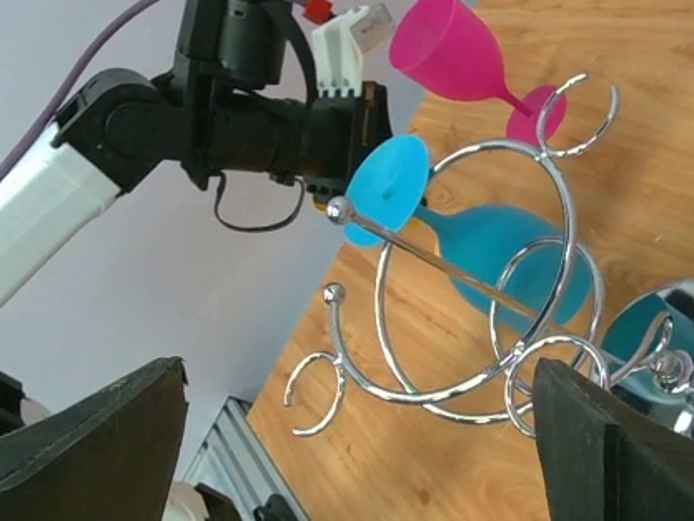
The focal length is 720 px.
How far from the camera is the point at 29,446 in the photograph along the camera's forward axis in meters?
0.097

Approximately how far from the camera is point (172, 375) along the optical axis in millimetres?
140

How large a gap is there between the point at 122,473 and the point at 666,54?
2.092 feet

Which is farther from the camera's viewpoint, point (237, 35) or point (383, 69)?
point (383, 69)

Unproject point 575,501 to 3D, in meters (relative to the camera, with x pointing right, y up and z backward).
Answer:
(0.037, -0.039, -0.113)

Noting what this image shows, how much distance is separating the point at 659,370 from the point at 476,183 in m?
0.338

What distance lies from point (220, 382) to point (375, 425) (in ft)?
1.049

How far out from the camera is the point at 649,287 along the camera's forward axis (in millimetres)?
541

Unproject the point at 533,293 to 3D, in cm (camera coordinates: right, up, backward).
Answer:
(11.7, -2.1, -44.3)

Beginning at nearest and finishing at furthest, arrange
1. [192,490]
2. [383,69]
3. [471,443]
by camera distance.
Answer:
1. [471,443]
2. [192,490]
3. [383,69]

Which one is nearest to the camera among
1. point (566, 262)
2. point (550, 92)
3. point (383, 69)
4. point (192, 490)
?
point (566, 262)

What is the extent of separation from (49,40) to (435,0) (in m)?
0.407

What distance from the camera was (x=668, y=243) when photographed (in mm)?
543

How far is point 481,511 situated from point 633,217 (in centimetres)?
27.5

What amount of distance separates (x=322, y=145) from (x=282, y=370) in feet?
1.459

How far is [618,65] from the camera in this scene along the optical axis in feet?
2.173

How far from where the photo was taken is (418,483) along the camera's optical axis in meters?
0.654

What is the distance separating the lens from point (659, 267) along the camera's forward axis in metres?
0.541

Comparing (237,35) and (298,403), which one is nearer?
(237,35)

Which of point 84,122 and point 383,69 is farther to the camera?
point 383,69

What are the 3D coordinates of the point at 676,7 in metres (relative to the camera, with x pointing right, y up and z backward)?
(0.297, 0.228, -0.631)

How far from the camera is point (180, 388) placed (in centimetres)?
14.7

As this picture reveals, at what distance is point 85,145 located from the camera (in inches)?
18.51
